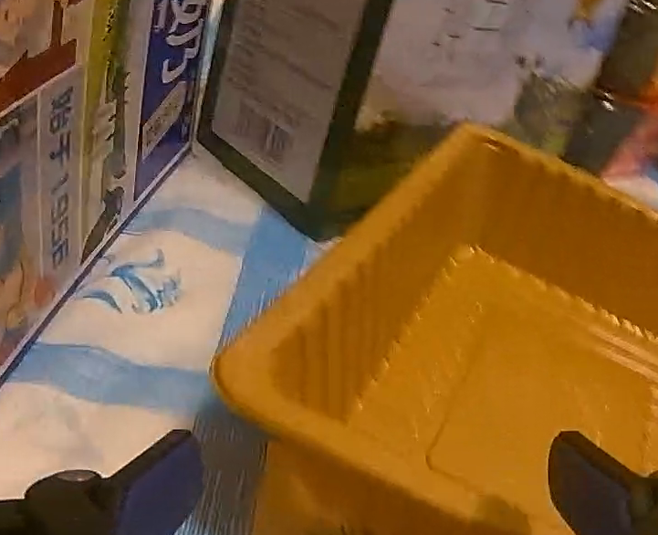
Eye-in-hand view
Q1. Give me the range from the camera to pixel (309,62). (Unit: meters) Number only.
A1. 0.340

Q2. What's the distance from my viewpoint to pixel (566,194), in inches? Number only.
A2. 14.4

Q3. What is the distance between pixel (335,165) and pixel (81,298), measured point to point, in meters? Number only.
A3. 0.143

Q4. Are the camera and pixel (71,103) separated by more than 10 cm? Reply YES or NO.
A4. YES

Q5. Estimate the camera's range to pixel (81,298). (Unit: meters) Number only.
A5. 0.288

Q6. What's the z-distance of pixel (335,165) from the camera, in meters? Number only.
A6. 0.346

